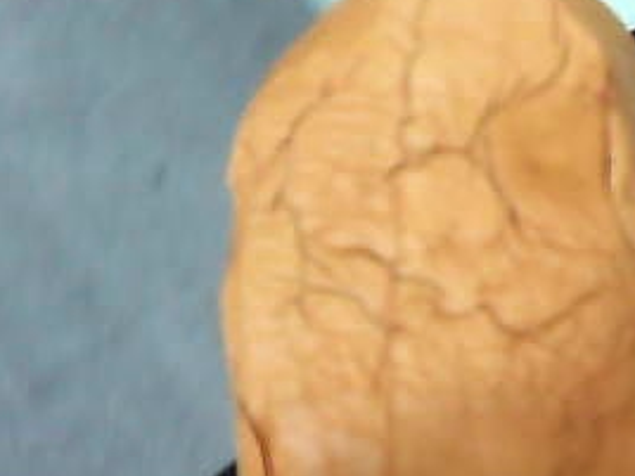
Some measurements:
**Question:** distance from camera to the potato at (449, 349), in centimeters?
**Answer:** Somewhere near 9.6 cm.

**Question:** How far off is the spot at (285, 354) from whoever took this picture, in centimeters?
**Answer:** About 10.0 cm.

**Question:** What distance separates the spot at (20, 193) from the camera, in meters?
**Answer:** It's 0.324 m away.

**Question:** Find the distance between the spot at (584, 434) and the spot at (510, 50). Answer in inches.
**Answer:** Close to 1.5 in.

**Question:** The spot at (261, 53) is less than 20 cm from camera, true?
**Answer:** No

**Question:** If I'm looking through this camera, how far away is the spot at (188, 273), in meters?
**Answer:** 0.309 m, roughly.

